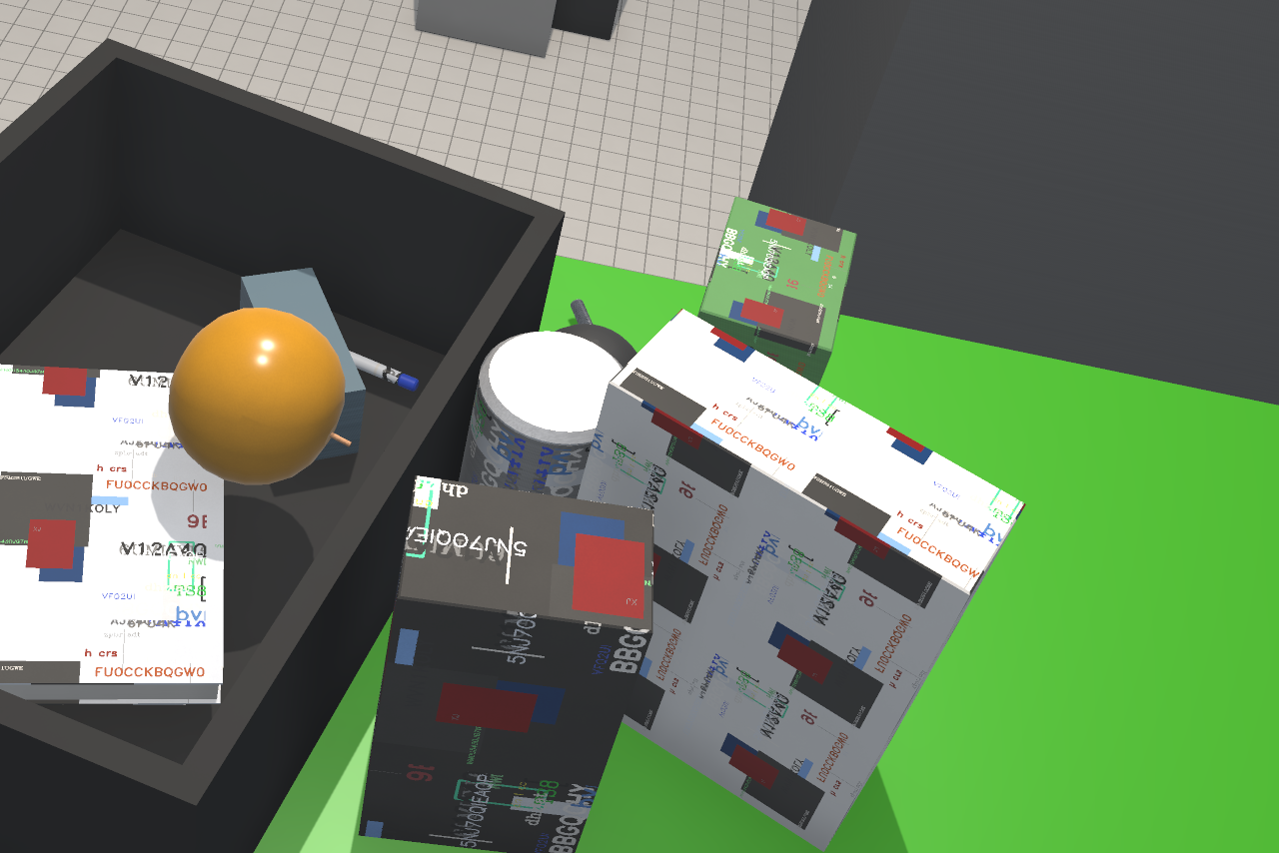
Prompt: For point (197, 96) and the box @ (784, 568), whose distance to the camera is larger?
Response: Point (197, 96).

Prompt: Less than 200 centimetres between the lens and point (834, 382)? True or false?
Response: True.

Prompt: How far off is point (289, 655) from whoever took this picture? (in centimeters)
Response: 63.3 centimetres.

